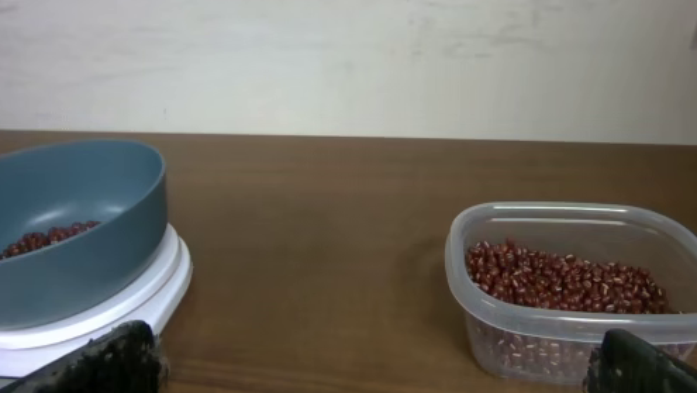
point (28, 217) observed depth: 15.1 inches
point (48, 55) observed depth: 25.3 inches
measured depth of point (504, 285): 11.5 inches
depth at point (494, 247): 12.7 inches
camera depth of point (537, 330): 9.2 inches
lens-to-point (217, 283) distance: 15.1 inches
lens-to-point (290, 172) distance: 21.7 inches
